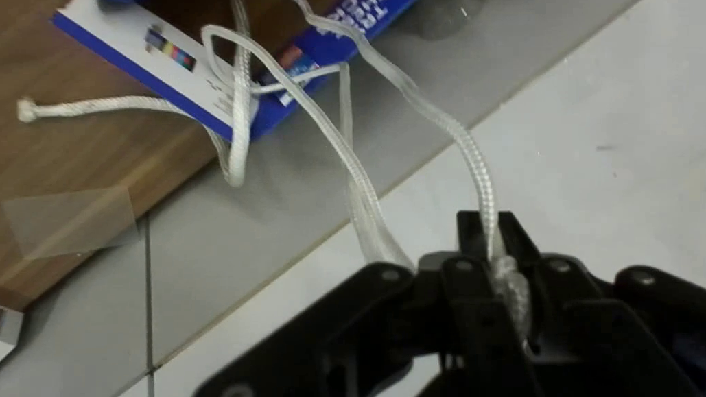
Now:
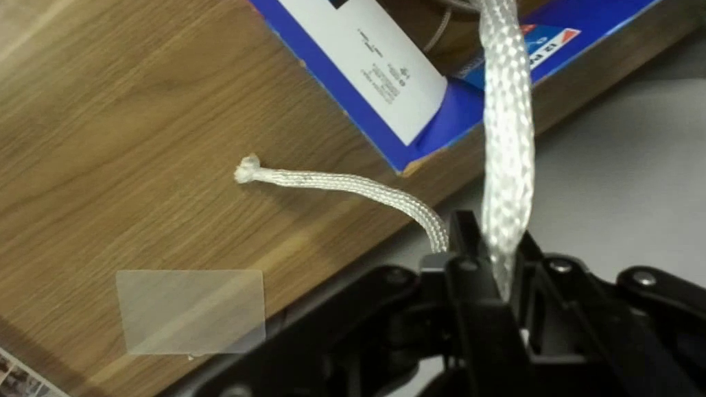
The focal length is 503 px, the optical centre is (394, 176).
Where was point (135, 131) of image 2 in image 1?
[0, 96]
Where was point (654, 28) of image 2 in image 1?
hidden
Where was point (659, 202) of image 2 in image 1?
[381, 127]
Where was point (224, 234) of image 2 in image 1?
[92, 164]
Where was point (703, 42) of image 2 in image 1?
[418, 12]
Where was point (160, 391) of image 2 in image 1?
[57, 280]
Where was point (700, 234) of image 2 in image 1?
[395, 148]
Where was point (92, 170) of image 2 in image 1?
out of view
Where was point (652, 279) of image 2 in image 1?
on the gripper
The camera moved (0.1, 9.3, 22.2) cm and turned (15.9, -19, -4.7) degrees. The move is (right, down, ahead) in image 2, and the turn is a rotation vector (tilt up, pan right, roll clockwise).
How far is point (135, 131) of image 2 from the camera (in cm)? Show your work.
Same point in image 1: (0, 96)
Lens distortion: small
Without the rotation = (0, 96) rotated by (-15.9, 19, 4.7) degrees = (224, 219)
Parallax in x = 224 − 135 = 89 px
Pixels from centre = 224 − 394 = -170 px
Depth = (focal length × move right − pixels from centre × move ahead) / parallax = (503 × 0.1 − (-170) × 22.2) / 89 = (50.3 − (-3774)) / 89 = 3824.3 / 89 = 43.0 cm
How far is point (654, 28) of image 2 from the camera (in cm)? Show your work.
Same point in image 1: hidden, so can't triangulate
Depth ≈ 42.5 cm
